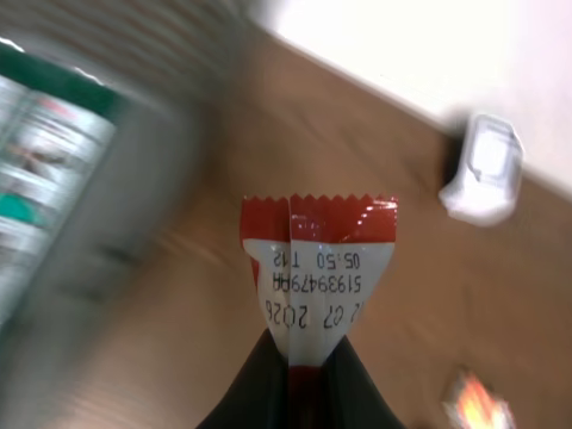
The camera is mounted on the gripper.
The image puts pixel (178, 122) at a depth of 19.2 in.
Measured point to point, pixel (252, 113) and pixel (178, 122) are 4.0 in apart.
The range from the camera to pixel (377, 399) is 2.4 in.
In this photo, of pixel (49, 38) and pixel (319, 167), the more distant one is pixel (319, 167).
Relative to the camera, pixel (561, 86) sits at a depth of 19.8 in.
